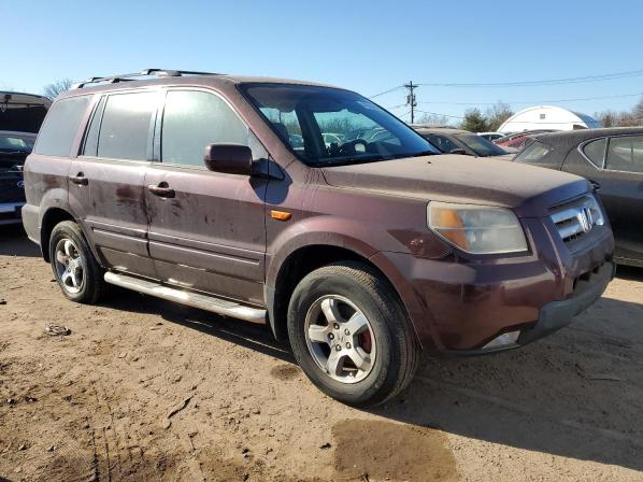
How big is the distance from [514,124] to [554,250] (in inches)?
2125

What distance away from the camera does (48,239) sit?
5.29 meters

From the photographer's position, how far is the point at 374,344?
2.98 meters

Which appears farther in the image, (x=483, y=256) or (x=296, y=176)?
(x=296, y=176)

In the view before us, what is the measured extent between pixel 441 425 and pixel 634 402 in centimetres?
118

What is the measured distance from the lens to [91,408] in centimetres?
319

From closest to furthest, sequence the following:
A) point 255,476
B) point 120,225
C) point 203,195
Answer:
point 255,476, point 203,195, point 120,225

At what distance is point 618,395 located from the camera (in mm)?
3263

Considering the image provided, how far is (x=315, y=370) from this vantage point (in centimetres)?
327

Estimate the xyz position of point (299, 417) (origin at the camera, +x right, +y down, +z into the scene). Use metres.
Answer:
(-0.13, 1.00, 3.08)

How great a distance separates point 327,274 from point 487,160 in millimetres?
1530

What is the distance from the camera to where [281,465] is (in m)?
2.65

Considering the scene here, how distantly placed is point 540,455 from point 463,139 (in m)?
8.30

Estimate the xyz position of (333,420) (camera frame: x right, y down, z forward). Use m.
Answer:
(0.07, 1.01, 3.06)

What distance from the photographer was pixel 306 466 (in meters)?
2.64

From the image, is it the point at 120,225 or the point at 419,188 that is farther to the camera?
the point at 120,225

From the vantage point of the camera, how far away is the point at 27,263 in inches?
267

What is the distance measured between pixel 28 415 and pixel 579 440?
3032mm

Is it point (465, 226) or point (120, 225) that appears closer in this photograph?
point (465, 226)

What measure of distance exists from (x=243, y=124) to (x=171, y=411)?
1.84 m

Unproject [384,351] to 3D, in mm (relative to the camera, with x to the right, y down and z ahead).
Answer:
(337, 591, 2910)

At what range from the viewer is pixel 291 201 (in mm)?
3232

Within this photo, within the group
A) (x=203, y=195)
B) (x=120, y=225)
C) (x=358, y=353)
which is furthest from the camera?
(x=120, y=225)
